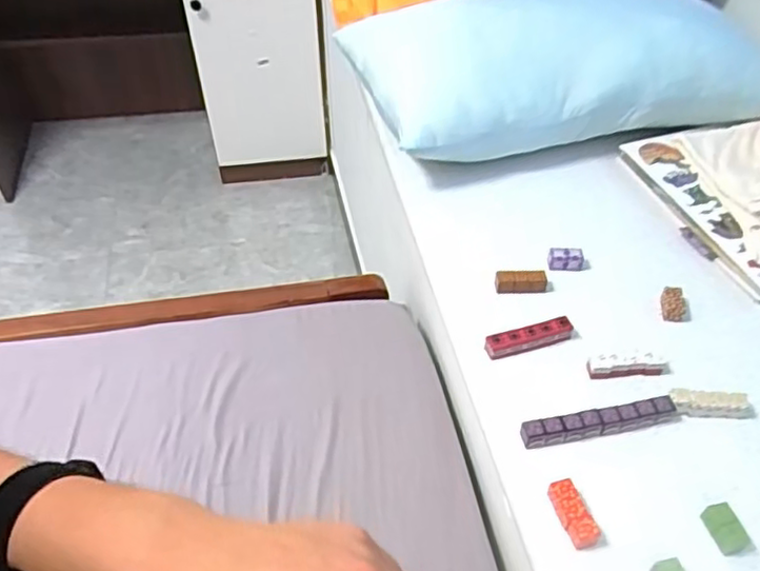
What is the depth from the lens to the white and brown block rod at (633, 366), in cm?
72.3
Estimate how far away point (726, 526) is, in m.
0.588
